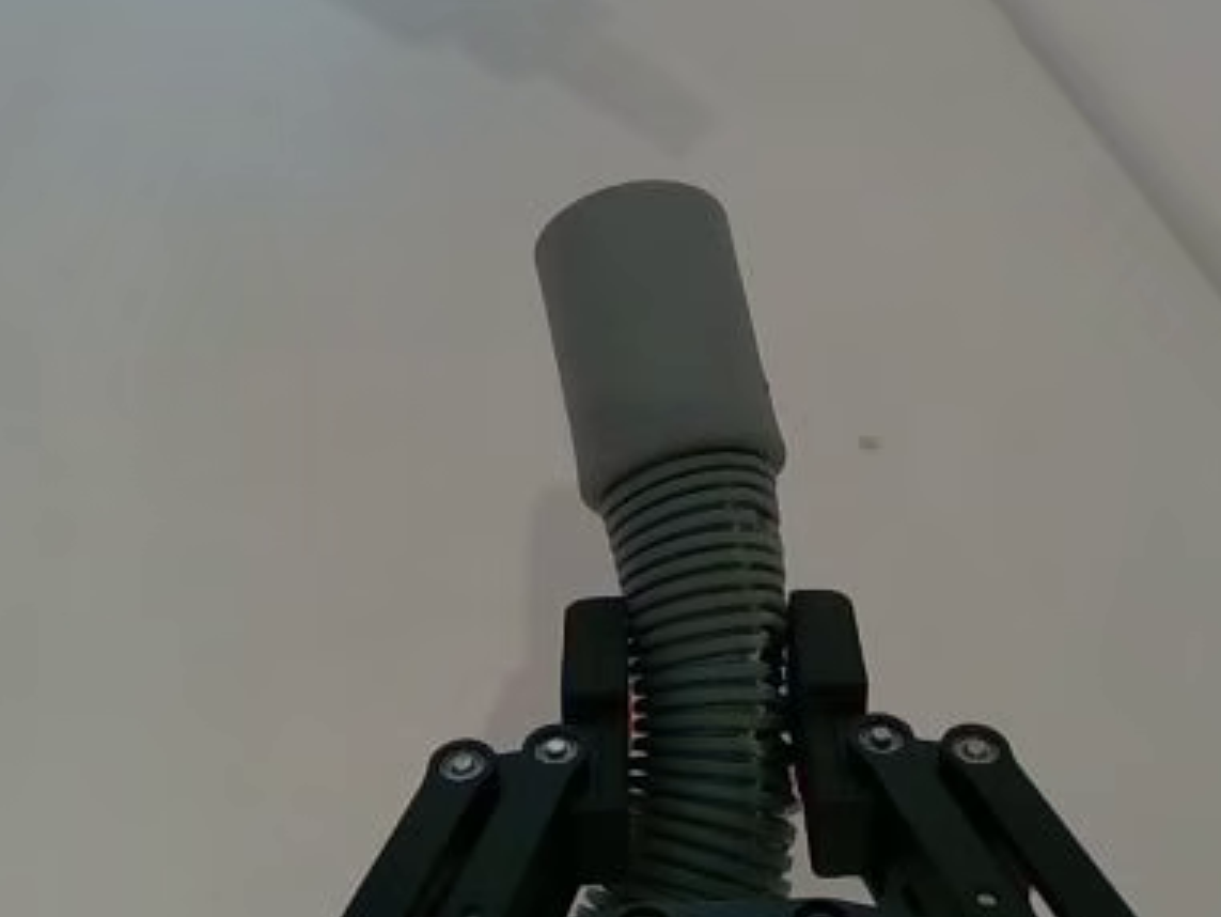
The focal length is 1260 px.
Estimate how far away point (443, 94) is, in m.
0.35
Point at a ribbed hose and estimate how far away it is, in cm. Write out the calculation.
Position in the image: (693, 521)
Edge pixels: (636, 679), (780, 673)
Size in the image = sqrt((780 - 636)^2 + (679 - 673)^2) = 144 px
Actual size: about 1.9 cm
Depth = focal length * actual size / size in the image = 1260 * 1.9 / 144 = 16.6 cm
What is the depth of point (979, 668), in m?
0.30
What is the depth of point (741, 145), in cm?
36.5
